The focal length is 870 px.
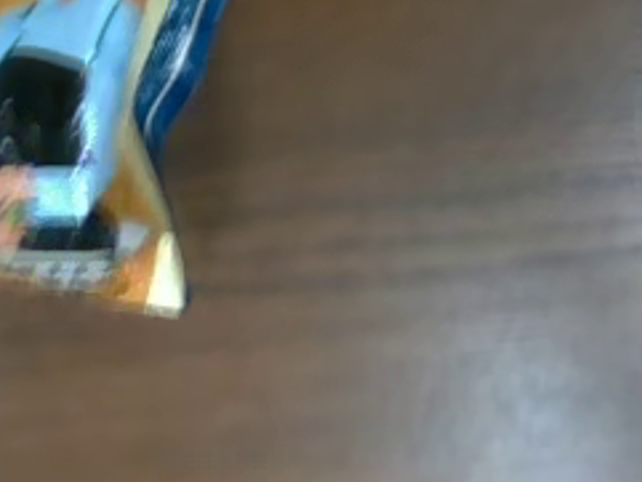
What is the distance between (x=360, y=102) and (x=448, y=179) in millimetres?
31

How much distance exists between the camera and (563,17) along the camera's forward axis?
212 millimetres

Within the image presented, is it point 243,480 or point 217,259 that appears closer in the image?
point 217,259

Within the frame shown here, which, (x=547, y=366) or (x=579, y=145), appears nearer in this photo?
(x=579, y=145)

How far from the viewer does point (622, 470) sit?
278 millimetres

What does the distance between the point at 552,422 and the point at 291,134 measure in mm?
118

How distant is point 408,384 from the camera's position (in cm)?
24.9

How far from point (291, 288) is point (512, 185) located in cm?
6.0

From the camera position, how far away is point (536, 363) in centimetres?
25.4

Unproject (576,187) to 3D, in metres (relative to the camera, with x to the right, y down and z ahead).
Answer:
(0.061, -0.013, 0.232)

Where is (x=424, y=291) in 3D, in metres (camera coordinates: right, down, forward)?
(0.025, 0.013, 0.236)

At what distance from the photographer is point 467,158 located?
0.22 metres

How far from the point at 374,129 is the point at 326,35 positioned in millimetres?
26

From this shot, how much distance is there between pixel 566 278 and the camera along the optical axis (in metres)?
0.24

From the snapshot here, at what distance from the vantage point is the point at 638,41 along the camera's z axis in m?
0.22

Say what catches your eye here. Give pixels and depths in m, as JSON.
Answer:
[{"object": "table", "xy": [470, 302], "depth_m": 0.241}]

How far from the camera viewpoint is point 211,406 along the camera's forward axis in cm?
23.9

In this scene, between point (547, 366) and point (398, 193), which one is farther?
point (547, 366)
